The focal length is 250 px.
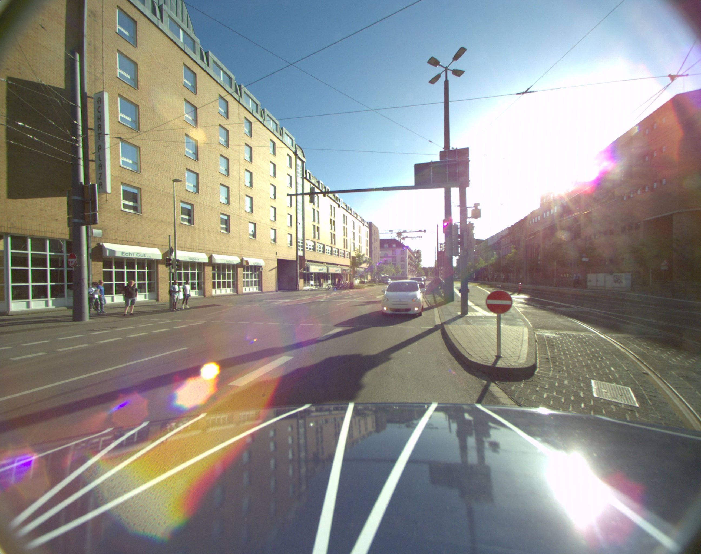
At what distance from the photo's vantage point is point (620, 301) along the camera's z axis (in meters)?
14.7

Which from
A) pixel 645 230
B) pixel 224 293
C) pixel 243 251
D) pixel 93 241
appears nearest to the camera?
pixel 93 241

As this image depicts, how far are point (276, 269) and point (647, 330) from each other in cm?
3008

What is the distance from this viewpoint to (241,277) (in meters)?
25.2

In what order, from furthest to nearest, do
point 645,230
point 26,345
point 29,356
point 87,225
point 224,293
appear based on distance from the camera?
point 645,230, point 224,293, point 87,225, point 26,345, point 29,356

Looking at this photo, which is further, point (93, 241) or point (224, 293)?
point (224, 293)

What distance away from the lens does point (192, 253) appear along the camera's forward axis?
65.7 ft

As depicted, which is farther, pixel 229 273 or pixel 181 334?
pixel 229 273

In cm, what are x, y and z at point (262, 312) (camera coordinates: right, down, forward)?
(-494, 183, 1365)

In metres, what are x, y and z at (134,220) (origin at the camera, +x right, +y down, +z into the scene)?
(-14.28, -3.89, 16.19)

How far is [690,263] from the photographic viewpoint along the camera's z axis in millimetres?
26778

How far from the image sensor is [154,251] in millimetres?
17204

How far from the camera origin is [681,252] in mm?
27126

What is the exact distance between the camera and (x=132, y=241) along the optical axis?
16052 mm

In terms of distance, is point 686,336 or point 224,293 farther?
point 224,293

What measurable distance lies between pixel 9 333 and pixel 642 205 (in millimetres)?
55530

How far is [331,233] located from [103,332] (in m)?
41.5

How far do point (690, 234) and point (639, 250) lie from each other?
506cm

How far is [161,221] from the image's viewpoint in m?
17.8

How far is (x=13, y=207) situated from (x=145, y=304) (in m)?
7.51

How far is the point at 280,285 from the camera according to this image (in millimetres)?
37141

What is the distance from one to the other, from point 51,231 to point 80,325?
20.9 ft

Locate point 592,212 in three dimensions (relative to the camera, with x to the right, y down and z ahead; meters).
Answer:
(41.84, -11.69, 42.75)
